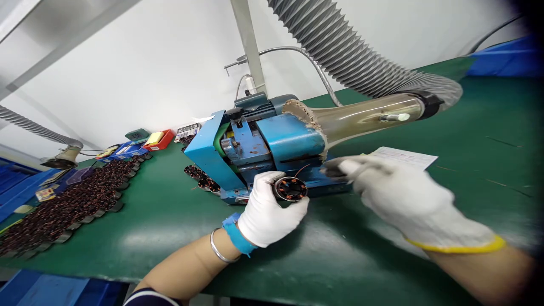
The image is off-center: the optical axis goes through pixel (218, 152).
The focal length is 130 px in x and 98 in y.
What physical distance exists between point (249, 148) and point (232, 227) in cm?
17.3

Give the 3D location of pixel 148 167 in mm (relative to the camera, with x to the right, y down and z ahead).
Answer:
(-391, 111, 752)

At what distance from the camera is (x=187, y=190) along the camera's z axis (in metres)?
0.65

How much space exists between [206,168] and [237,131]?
13.3 cm

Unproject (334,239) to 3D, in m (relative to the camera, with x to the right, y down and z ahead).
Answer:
(0.264, 0.263, 0.303)

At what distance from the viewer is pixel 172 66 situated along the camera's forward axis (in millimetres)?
1095

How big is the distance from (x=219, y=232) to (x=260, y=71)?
2.246 ft

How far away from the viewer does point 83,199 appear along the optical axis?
0.60 metres

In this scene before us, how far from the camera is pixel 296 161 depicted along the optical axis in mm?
232

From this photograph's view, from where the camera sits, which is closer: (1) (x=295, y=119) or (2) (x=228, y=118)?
(1) (x=295, y=119)

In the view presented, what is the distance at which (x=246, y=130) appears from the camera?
0.29m

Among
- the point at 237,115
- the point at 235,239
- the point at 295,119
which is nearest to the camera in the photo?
the point at 235,239

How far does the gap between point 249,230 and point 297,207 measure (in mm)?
82

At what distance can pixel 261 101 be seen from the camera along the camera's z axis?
39.9 cm

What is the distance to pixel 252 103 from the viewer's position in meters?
0.40

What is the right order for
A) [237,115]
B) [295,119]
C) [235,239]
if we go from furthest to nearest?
[237,115]
[295,119]
[235,239]

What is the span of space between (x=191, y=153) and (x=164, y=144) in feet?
2.23

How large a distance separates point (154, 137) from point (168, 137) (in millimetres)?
93

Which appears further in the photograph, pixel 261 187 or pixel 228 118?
pixel 228 118

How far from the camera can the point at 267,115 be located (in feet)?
1.31

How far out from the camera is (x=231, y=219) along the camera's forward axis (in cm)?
22.5

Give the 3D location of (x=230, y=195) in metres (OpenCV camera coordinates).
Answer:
(0.030, 0.131, 0.312)
